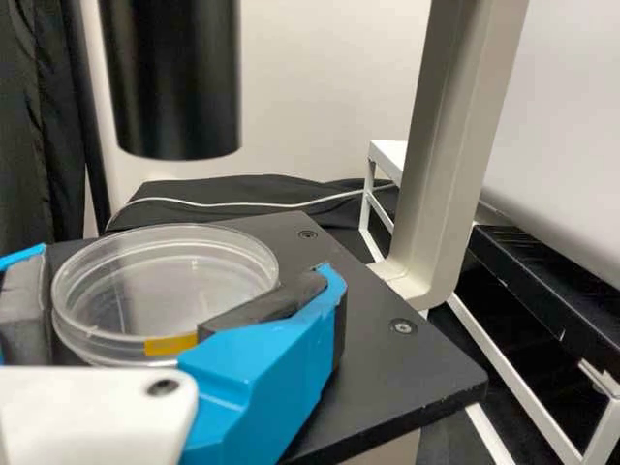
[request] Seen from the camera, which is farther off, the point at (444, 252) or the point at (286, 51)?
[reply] Of the two, the point at (444, 252) and the point at (286, 51), the farther is the point at (286, 51).
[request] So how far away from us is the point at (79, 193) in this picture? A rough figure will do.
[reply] The point at (79, 193) is at a depth of 816 mm.
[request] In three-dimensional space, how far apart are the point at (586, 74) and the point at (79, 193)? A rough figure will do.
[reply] distance from the point at (586, 74) to the point at (79, 193) is roughly 805 mm
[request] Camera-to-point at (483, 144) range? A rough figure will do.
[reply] Measured from the camera, the point at (483, 144) is 206 mm away.
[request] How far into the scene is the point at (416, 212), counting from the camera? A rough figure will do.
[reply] The range from the camera to the point at (416, 212) is 238 mm.
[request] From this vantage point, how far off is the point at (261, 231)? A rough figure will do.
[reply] In this image, the depth of the point at (261, 231) is roughly 269 mm.
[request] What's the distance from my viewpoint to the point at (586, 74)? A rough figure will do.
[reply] The point at (586, 74) appears at a camera distance of 279 mm.
